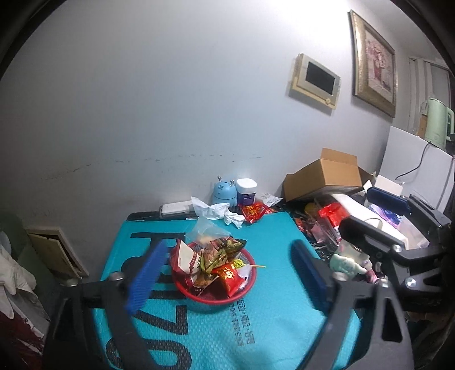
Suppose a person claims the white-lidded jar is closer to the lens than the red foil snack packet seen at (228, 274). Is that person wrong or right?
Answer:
Wrong.
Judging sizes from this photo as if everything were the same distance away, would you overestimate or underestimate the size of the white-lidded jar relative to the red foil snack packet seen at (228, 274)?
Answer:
Underestimate.
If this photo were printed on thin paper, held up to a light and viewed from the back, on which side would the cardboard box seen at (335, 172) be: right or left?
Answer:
Left.
